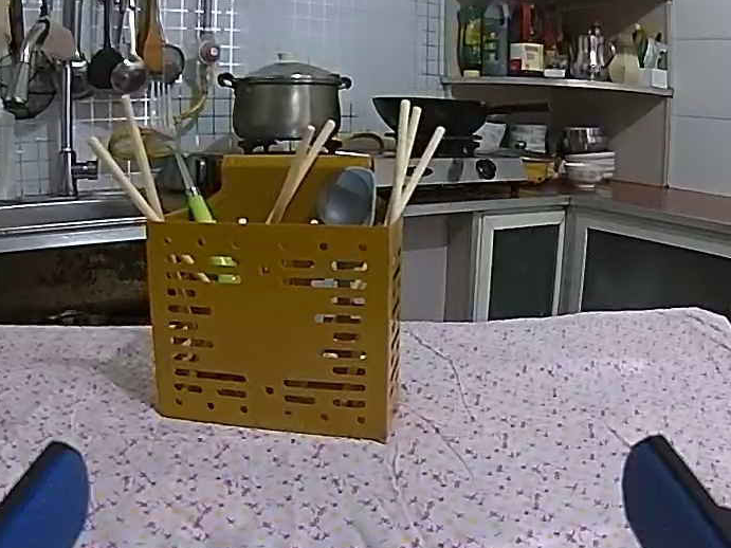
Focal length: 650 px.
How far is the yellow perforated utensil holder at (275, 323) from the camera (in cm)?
40.3
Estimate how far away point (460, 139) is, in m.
1.617
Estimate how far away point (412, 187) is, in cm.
43.5
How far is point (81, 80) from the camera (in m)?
1.384
